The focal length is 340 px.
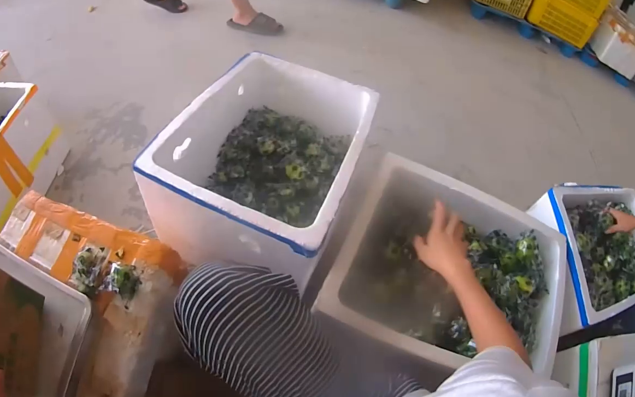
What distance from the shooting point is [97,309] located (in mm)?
441

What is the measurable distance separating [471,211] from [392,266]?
0.723 ft

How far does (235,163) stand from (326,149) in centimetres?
24.5

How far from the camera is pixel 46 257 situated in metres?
0.47

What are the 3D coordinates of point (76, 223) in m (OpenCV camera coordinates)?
(-0.455, 0.061, 0.519)

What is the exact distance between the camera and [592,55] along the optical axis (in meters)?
1.67

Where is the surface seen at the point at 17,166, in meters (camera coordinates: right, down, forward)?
(-0.818, -0.058, 0.641)

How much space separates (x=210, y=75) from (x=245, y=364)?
1.20 m

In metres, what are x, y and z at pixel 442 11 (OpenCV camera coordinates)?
(0.772, -1.097, 1.684)

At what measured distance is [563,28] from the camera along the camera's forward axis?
1468 millimetres

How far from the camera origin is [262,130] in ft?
2.88

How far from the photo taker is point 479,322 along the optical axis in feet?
1.40

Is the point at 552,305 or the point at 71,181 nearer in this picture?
the point at 552,305

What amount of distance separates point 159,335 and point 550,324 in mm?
731

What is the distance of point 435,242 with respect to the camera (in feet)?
1.83

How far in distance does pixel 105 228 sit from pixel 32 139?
1.598ft

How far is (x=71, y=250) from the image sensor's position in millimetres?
482

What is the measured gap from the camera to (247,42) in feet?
4.45

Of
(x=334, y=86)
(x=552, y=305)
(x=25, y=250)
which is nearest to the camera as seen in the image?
(x=25, y=250)

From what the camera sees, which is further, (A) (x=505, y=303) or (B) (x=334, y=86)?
(B) (x=334, y=86)

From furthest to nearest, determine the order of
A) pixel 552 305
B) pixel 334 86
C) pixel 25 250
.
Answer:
pixel 334 86, pixel 552 305, pixel 25 250

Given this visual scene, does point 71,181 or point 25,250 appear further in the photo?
point 71,181

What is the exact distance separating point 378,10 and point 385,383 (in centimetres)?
172.3
